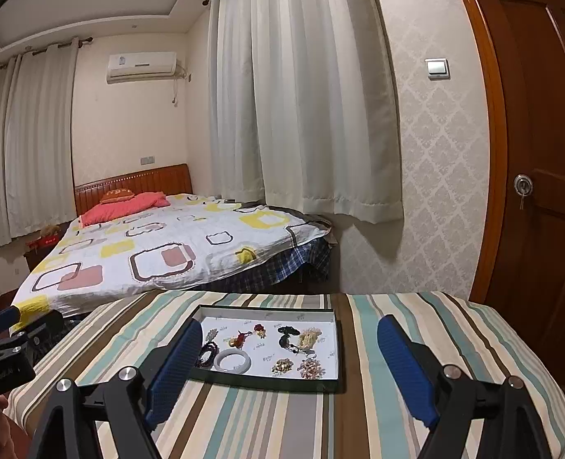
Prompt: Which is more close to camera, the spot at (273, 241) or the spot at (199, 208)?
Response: The spot at (273, 241) is in front.

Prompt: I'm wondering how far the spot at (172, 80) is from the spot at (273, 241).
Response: Around 2.70 m, point to point.

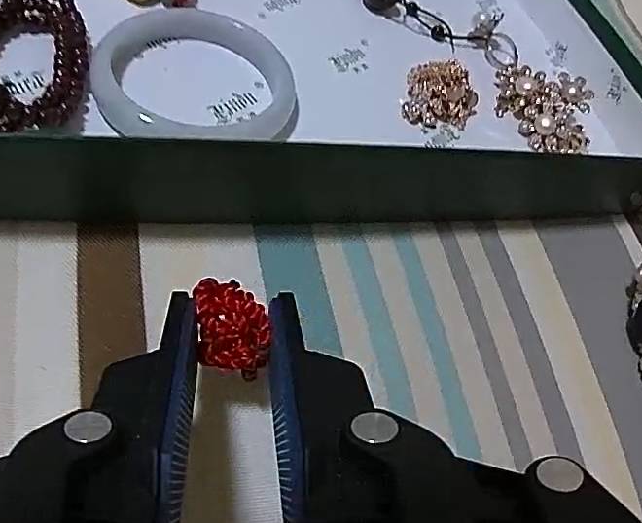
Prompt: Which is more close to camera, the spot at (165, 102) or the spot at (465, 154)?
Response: The spot at (465, 154) is in front.

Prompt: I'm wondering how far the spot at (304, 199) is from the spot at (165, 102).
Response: Around 0.06 m, point to point.

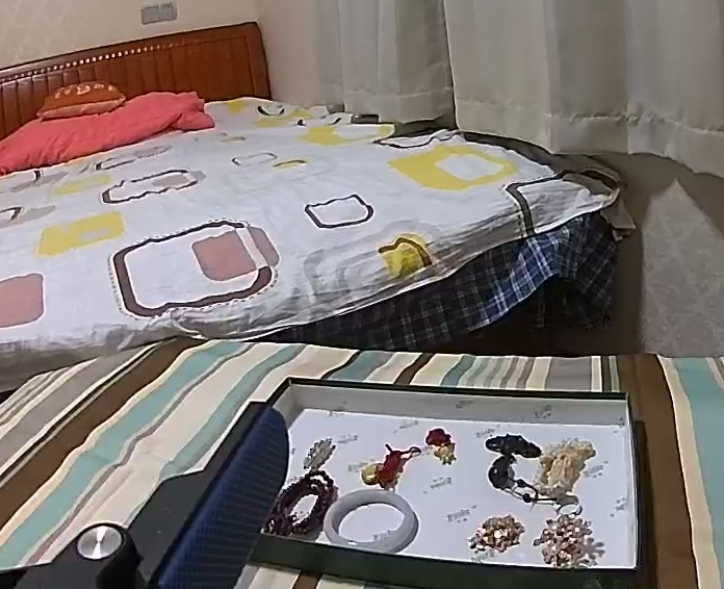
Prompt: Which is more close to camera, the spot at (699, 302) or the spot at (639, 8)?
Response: The spot at (639, 8) is in front.

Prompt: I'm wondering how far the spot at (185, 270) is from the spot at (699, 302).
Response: Around 0.91 m, point to point.

